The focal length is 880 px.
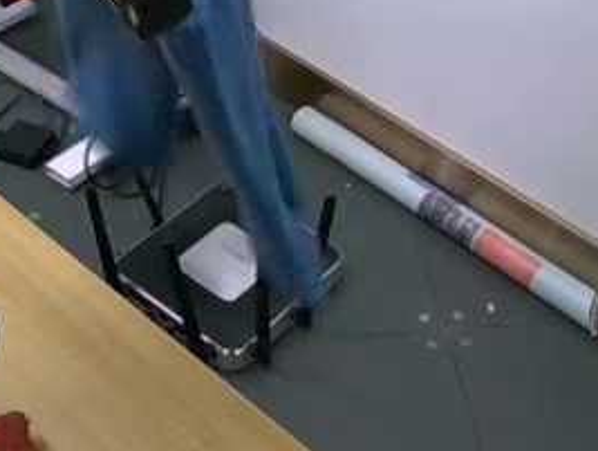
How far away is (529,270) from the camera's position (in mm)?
1200

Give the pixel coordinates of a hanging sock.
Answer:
[198, 59]

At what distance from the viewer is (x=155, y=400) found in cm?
32.8

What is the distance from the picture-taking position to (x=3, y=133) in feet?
4.166

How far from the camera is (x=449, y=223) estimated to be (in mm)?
1260

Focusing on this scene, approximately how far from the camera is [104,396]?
0.328 metres
